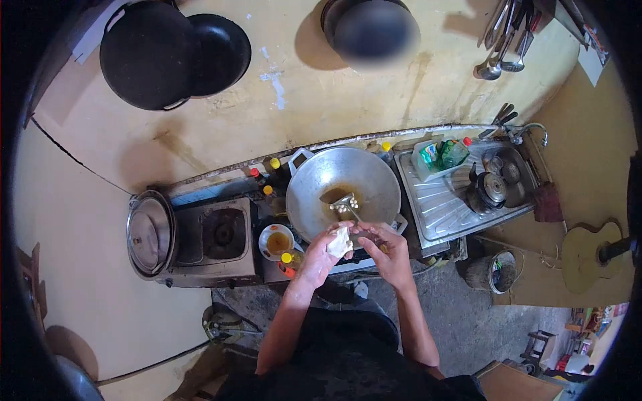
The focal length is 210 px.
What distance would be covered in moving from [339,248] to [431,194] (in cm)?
57.0

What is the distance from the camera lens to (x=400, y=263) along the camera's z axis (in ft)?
1.121

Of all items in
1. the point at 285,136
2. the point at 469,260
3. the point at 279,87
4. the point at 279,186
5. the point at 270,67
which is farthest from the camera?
the point at 469,260

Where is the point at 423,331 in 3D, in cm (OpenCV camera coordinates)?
(18.8, 26.0, 32.1)

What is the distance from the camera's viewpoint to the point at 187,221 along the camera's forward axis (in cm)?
77.7

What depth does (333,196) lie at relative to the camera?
80.2 centimetres

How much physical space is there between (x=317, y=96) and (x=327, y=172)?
12.58 inches

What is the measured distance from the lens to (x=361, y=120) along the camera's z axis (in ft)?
2.186

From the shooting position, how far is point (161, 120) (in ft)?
1.410

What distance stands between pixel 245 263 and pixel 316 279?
515 mm

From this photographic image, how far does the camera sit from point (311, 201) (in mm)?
758

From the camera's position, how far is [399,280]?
1.100 ft

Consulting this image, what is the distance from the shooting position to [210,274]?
74.0 centimetres

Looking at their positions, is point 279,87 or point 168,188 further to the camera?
point 168,188

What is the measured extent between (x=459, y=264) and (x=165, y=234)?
1927mm

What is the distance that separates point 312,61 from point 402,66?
247 mm

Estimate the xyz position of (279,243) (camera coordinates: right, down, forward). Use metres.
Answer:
(-0.215, 0.182, 0.856)

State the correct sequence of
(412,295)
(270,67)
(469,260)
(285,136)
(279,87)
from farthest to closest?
(469,260)
(285,136)
(279,87)
(270,67)
(412,295)

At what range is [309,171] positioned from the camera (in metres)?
0.761

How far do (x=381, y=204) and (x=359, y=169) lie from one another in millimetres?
153

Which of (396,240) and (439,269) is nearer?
(396,240)

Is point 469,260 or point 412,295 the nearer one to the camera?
point 412,295

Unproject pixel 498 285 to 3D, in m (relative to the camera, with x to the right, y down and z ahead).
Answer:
(1.376, 0.679, 1.140)
